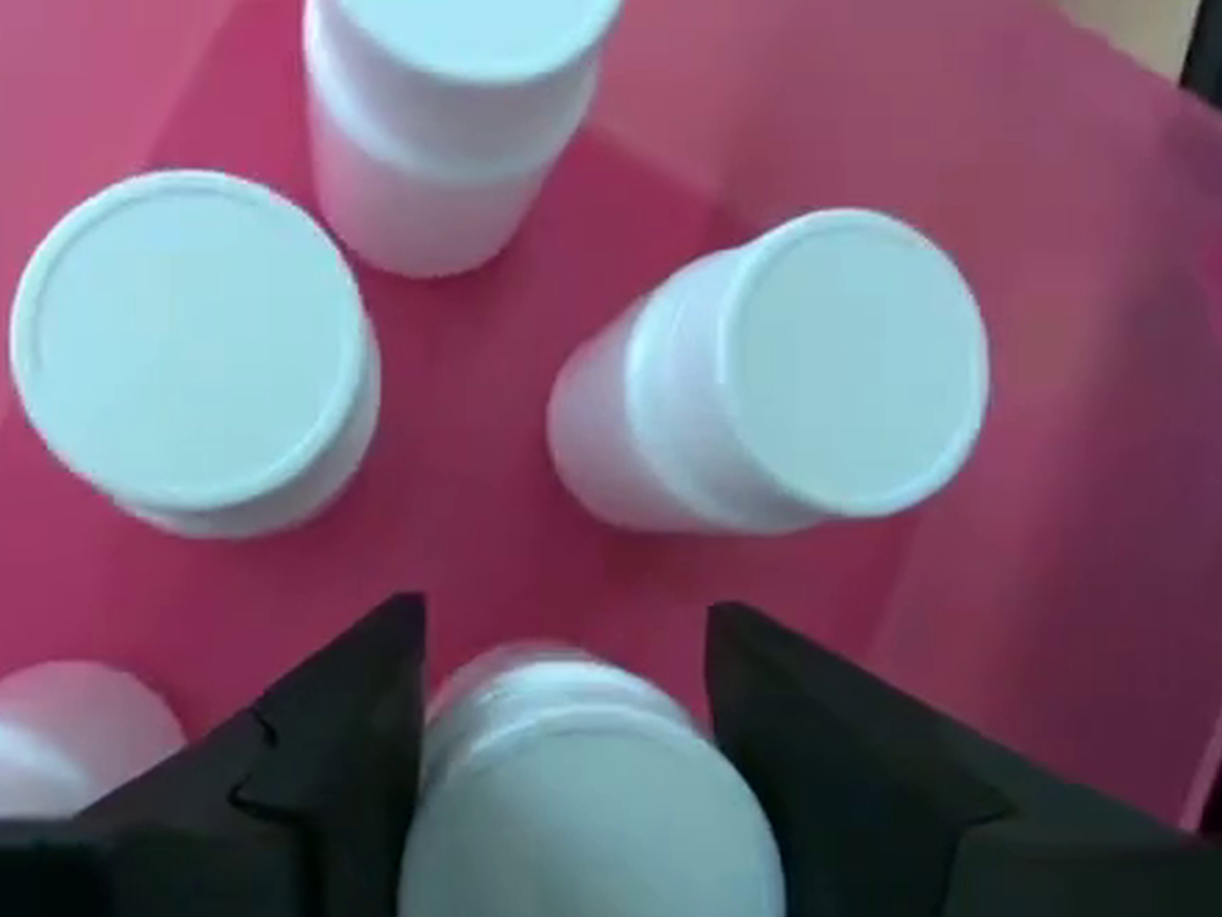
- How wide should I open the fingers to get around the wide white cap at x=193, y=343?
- The width of the wide white cap at x=193, y=343 is 3.7 cm.
